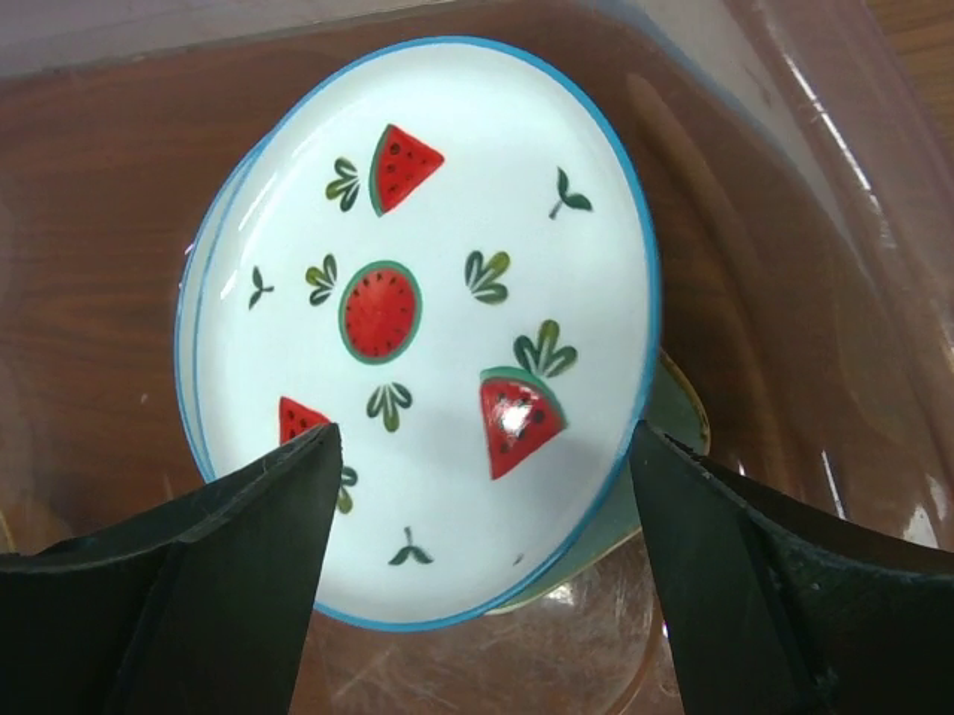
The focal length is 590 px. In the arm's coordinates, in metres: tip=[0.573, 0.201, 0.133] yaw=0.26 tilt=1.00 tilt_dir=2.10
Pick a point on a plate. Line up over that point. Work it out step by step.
Plate: pixel (422, 271)
Where the gripper would land: (548, 430)
Gap right in the image ≈ -0.050 m
Gap up in the image ≈ 0.059 m
Image right, in the arm's axes = (cos(yaw), sin(yaw)) = (cos(0.26), sin(0.26)) = (0.966, 0.257)
Image up, in the arm's axes = (-sin(yaw), cos(yaw)) = (-0.257, 0.966)
Move = gap right × image right + gap up × image up = -0.050 × (0.966, 0.257) + 0.059 × (-0.257, 0.966) = (-0.063, 0.044) m
Target = tip + move = (0.573, 0.201) + (-0.063, 0.044) = (0.510, 0.245) m
Distance to move = √((-0.063)² + 0.044²) = 0.077 m
Lined up before moving (within 0.02 m)? 0.077 ≥ 0.02, so no
